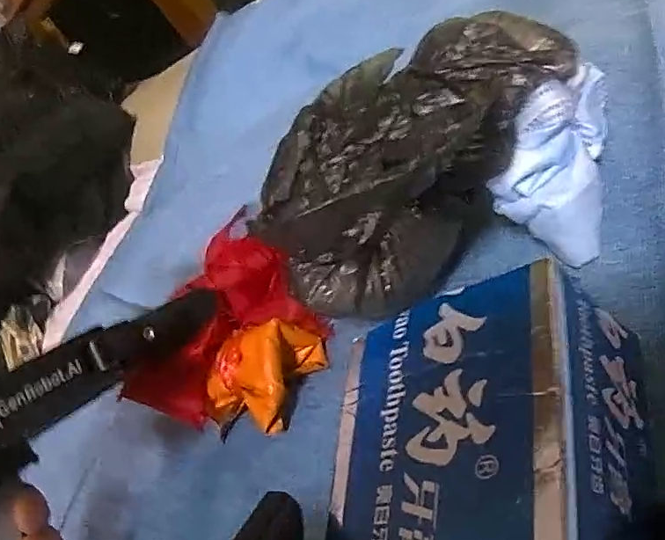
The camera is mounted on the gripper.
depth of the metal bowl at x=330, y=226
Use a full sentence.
This photo doesn't show any metal bowl.
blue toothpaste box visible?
yes
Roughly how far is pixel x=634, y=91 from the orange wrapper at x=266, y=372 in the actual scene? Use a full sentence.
The straight-line distance between pixel x=634, y=91 and the orange wrapper at x=266, y=372 is 188 mm.
